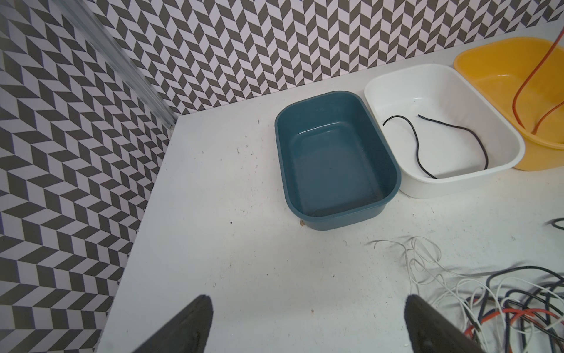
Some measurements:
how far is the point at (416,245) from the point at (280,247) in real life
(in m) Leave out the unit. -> 0.199
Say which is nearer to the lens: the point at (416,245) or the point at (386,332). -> point at (386,332)
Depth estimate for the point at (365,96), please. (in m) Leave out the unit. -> 0.377
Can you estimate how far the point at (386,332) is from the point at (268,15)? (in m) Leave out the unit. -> 0.603
